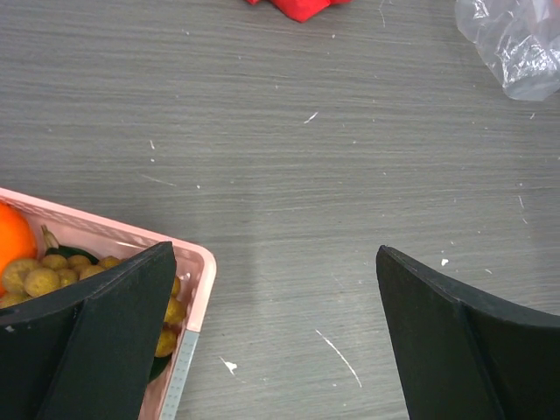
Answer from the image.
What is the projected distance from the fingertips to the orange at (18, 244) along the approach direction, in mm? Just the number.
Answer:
70
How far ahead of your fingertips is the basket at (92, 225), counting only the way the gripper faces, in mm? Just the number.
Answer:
88
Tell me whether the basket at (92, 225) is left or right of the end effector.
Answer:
left
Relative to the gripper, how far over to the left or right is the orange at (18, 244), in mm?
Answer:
left 209
